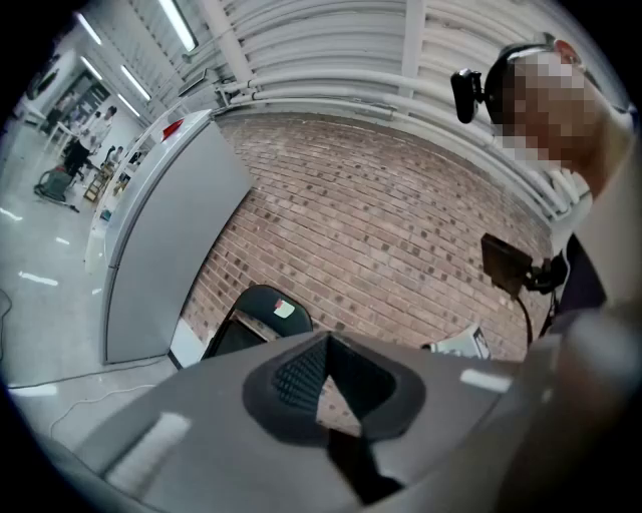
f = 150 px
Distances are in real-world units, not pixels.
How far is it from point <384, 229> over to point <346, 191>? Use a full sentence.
A string stretched from point <384, 229> to point <346, 191> would measure 33.7 cm.
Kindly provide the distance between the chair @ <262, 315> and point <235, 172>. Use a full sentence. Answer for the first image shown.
Taking depth into account, the chair @ <262, 315> and point <235, 172> are 83.9 cm apart.
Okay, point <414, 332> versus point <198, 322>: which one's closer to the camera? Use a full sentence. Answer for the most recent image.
Between point <414, 332> and point <198, 322>, the lens is nearest to point <414, 332>.
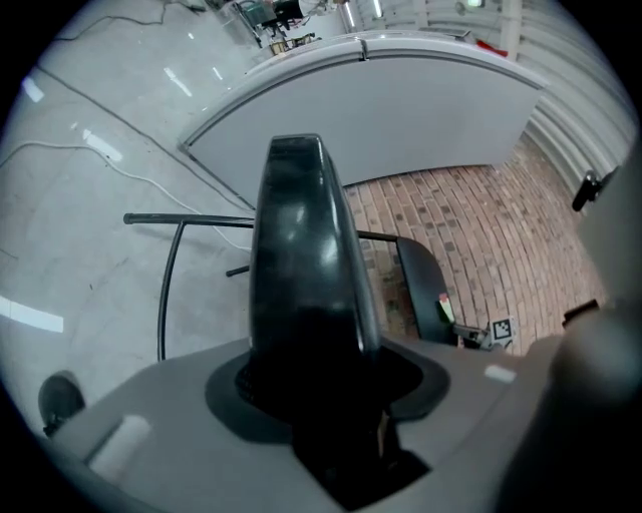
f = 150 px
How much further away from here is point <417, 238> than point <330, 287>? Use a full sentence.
Relative to the camera, point <417, 238> is deeper than point <330, 287> by 49.8 cm.
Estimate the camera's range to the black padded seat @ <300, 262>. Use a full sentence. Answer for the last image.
The camera is separated from the black padded seat @ <300, 262> by 8.7 cm.
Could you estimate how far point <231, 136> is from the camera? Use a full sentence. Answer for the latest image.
Looking through the camera, point <231, 136> is about 38.8 cm away.
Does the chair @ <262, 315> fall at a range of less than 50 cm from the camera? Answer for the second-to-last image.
No
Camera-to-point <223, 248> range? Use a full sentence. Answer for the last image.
From where the picture was taken, point <223, 248> is about 54.7 cm away.
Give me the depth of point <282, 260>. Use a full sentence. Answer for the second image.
The camera sees point <282, 260> at a depth of 8.8 cm.
